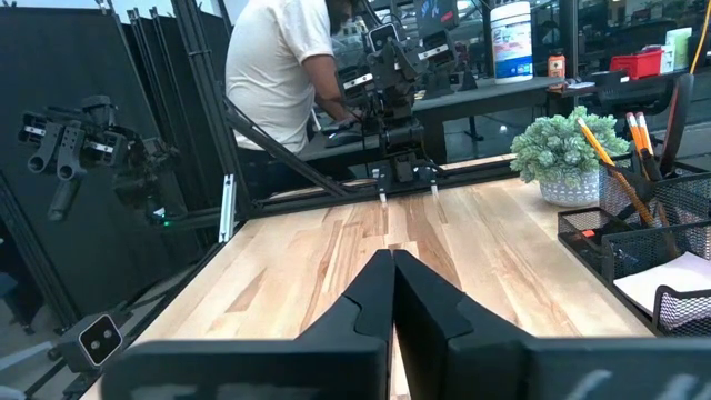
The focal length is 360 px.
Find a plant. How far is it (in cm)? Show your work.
Location: (557, 156)
Opposite edges: (544, 118), (584, 172)
Size in pixels = √((584 − 544)² + (172 − 118)²) = 67 px
Actual size ≈ 9.9 cm
Distance = focal length × actual size ÷ size in pixels = 360 × 9.9 ÷ 67 = 53.2 cm
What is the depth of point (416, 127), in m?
0.707
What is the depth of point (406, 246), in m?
0.535
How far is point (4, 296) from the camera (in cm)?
203.3
